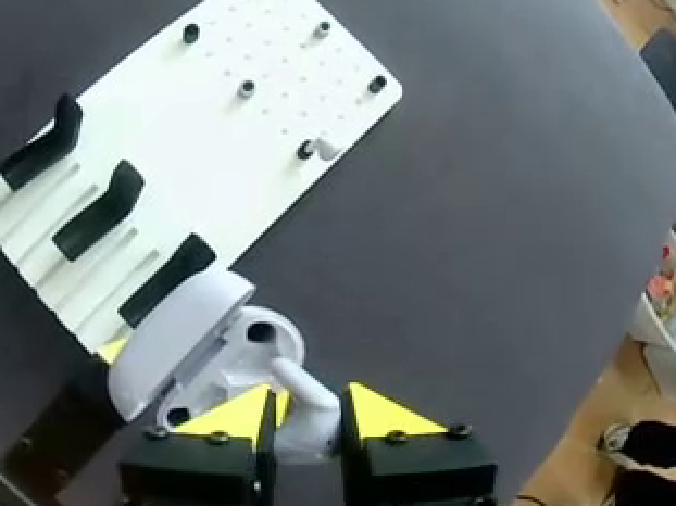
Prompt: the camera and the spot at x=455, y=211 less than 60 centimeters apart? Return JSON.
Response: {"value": true}

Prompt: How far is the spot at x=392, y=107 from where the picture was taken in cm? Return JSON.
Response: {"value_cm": 35.0}

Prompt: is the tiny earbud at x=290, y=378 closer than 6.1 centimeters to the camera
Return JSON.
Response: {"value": false}

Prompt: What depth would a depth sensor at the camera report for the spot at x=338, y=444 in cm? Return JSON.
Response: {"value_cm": 10.2}

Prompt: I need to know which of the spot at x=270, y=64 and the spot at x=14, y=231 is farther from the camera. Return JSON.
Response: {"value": "spot at x=270, y=64"}

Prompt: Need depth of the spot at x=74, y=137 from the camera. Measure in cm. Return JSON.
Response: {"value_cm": 25.1}

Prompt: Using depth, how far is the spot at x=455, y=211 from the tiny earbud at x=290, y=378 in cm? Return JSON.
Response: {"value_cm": 28.5}

